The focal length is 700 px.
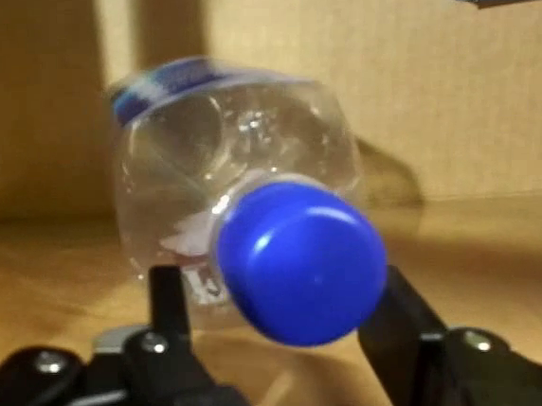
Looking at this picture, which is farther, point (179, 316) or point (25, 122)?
point (25, 122)

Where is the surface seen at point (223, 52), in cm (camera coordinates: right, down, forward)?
(-2.1, -6.3, 29.8)

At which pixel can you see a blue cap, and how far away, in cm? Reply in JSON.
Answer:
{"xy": [304, 262], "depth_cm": 14.1}

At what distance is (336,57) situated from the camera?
0.30m

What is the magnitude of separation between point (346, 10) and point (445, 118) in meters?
0.06

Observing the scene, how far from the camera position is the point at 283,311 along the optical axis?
0.14 meters

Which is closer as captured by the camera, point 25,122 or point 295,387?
point 295,387

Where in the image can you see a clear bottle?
(238,130)

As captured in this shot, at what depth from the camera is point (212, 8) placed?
29.2cm

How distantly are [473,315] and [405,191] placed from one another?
0.12 metres

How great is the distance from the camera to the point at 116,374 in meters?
0.12

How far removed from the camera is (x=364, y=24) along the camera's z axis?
30.2 centimetres

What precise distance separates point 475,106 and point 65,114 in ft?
0.57

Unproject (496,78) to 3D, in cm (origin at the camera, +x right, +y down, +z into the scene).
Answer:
(9.2, -5.2, 31.6)

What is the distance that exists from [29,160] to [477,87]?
19.5 centimetres

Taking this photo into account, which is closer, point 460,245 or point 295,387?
point 295,387

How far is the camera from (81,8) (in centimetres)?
28.5

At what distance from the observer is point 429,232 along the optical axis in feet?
0.94

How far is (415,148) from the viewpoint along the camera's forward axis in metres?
0.32
